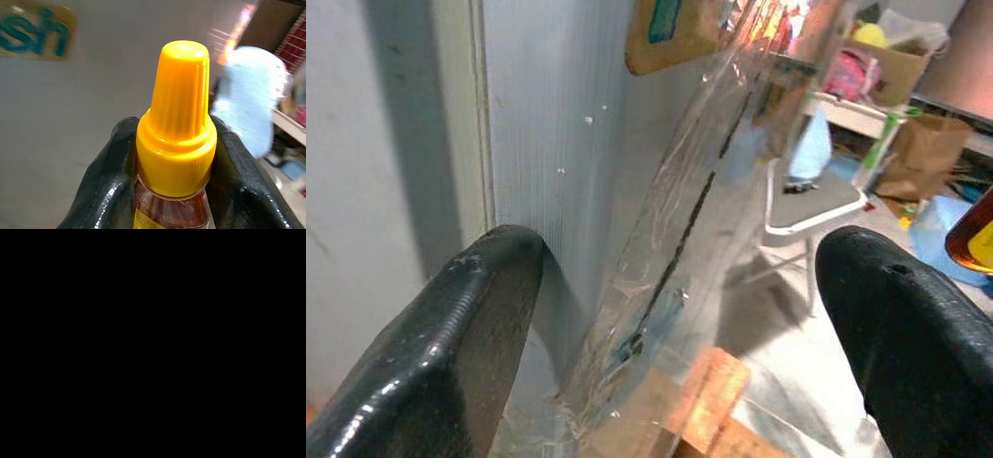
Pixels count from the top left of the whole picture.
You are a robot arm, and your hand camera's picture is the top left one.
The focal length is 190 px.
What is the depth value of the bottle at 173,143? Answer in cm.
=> approximately 6.0 cm
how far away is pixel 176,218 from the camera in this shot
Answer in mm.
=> approximately 76 mm
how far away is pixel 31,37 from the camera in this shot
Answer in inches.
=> approximately 5.7 in
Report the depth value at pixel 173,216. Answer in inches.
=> approximately 3.0 in
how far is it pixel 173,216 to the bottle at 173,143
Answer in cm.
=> approximately 3.6 cm
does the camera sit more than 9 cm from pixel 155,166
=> no
